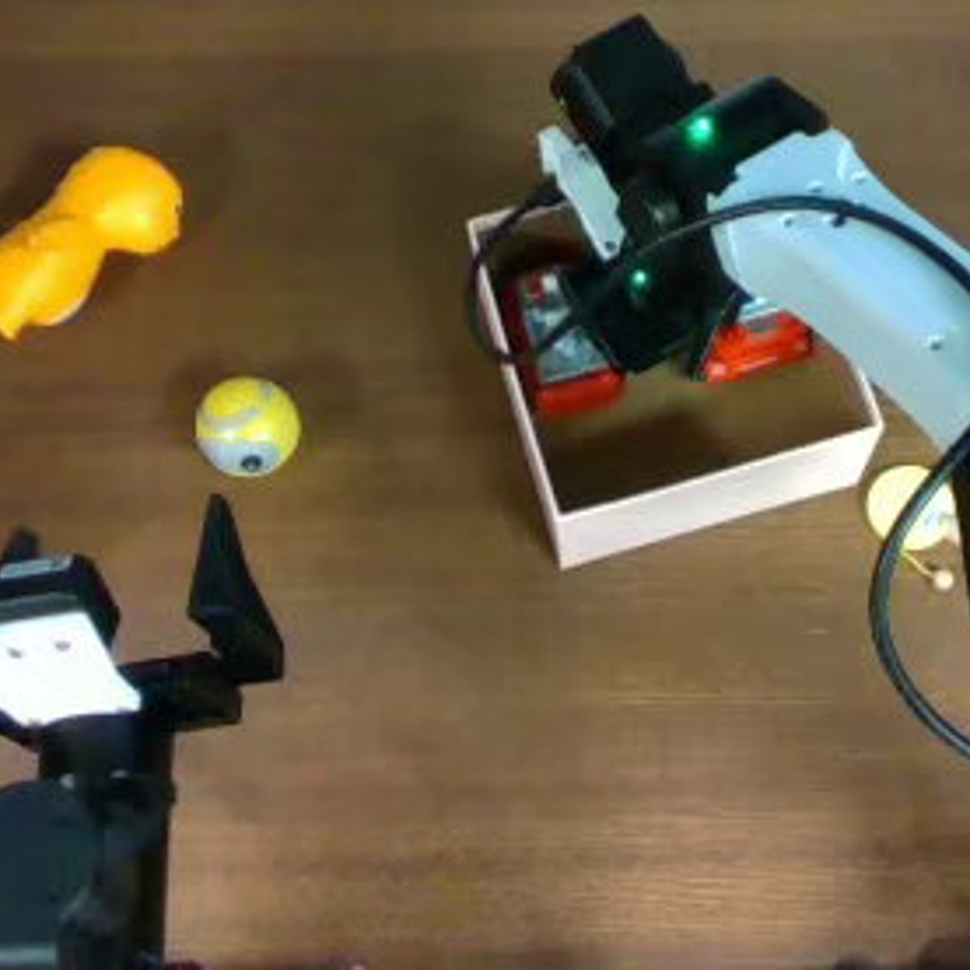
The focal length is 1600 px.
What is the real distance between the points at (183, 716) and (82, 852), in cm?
13.8
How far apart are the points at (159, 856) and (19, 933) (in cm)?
10.4
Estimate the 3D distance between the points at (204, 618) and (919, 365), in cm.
33.8
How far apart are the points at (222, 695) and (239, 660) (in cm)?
1.9
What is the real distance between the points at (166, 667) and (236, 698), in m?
0.05
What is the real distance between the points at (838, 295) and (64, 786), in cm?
34.7
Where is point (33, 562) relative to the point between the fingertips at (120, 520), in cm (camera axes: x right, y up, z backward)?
-4.3, -2.1, -0.3
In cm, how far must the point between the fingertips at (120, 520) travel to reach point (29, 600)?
5.8
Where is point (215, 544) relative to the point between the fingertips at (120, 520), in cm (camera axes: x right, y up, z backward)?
5.5, -0.7, 3.9
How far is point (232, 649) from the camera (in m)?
0.72
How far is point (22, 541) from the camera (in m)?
0.77
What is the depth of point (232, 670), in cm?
74.2
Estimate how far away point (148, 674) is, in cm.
69.1
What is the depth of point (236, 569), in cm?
75.7
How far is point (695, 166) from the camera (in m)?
0.66
